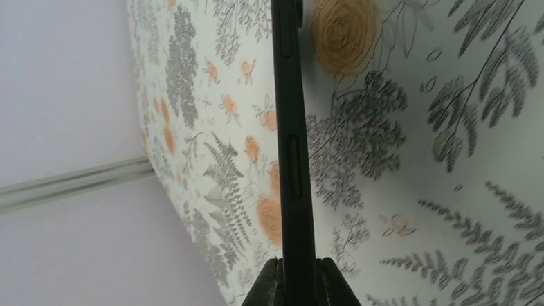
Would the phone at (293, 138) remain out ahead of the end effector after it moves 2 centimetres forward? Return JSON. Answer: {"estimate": false}
